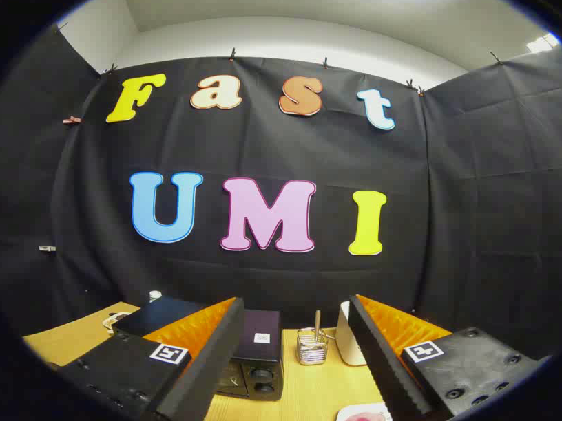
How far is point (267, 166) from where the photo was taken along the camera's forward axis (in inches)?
35.21

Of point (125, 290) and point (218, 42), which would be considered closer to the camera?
point (125, 290)

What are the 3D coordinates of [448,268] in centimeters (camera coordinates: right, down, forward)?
(76.7, 32.1, 80.7)

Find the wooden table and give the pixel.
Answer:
[302,395]

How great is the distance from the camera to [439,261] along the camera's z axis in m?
0.862

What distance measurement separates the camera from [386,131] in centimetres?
98.3

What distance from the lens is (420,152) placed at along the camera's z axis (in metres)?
0.993

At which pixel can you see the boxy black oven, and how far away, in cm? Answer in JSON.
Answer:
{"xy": [256, 354], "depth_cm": 30.0}

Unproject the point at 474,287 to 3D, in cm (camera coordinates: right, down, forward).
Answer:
(81.9, 39.6, 64.2)

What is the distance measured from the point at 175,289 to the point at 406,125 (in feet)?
4.727

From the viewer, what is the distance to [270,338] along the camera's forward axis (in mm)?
361

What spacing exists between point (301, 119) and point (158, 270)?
0.967 m

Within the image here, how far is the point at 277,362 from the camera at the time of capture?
28.1 centimetres

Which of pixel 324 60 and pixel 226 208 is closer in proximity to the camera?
pixel 226 208

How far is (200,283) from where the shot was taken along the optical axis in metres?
0.819

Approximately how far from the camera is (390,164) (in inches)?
37.77

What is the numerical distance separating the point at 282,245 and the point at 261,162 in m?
0.387

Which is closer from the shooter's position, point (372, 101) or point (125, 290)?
point (125, 290)

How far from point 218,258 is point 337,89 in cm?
108.4
